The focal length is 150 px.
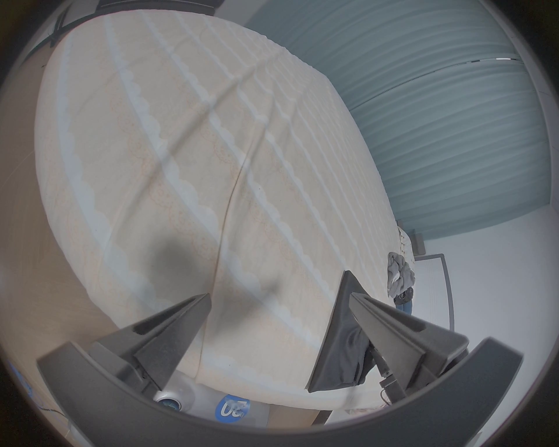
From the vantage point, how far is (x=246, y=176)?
16.1 cm

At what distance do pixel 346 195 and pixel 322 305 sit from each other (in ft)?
0.882

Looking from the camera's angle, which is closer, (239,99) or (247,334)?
(247,334)

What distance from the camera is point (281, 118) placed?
0.761 feet

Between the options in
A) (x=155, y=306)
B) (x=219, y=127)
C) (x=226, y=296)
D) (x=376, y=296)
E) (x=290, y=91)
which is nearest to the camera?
(x=155, y=306)

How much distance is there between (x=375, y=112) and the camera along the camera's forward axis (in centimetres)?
103.1

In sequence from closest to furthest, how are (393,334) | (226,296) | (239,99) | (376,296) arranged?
(393,334) → (226,296) → (239,99) → (376,296)

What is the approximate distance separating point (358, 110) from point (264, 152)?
152.8cm

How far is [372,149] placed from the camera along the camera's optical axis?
1251 millimetres

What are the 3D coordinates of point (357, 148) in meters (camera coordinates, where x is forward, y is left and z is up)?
(0.635, -0.381, 0.363)

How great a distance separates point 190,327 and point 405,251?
5.021 ft

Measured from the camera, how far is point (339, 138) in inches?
17.74

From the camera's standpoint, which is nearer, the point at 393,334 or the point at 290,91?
the point at 393,334

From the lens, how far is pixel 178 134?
4.40 inches

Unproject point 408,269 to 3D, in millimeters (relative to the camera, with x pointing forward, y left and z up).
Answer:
(573, -626, -223)

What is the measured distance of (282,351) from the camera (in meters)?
0.142

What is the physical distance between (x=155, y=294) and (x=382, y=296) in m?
0.655

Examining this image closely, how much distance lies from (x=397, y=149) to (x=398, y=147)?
27 millimetres

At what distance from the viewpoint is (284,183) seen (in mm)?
205

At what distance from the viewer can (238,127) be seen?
16.6 cm

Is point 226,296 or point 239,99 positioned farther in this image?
point 239,99

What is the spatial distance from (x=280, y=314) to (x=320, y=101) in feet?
2.044

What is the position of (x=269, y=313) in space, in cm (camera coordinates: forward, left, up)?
(14.5, 1.0, -9.5)
